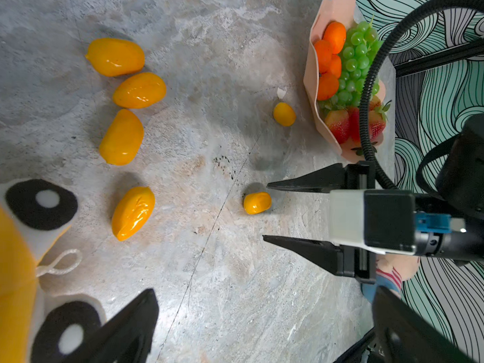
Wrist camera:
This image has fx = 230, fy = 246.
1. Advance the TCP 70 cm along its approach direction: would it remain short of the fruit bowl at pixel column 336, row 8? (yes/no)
No.
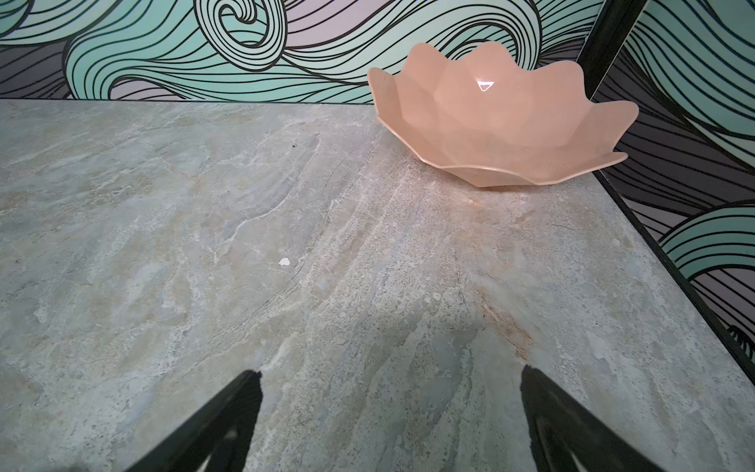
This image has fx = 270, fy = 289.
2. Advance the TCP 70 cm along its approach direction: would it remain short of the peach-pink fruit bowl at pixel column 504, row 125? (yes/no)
No.
